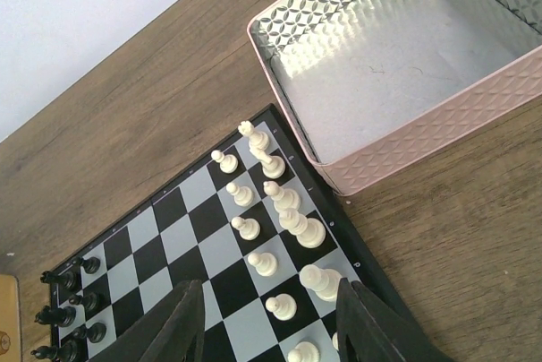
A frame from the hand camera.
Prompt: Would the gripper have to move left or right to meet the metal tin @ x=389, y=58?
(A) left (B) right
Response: B

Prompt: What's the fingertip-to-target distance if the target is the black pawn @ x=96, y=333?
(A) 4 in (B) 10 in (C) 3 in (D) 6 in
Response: B

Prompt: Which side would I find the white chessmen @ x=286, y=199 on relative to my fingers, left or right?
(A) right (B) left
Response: A

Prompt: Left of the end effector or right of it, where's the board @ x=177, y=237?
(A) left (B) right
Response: A

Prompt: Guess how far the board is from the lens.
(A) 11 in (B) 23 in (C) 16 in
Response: A

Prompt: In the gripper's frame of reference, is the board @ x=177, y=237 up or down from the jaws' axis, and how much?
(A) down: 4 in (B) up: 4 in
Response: A

